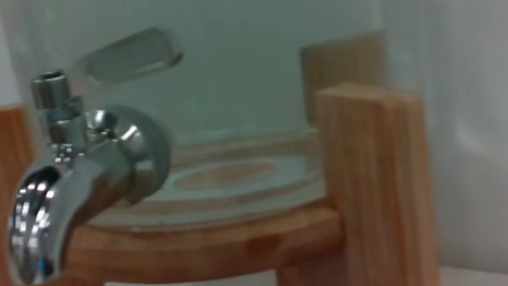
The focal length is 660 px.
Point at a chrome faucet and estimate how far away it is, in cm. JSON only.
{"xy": [71, 189], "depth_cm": 18.9}
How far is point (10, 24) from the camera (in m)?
0.243
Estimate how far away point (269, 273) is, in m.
0.403
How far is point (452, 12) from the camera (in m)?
0.341
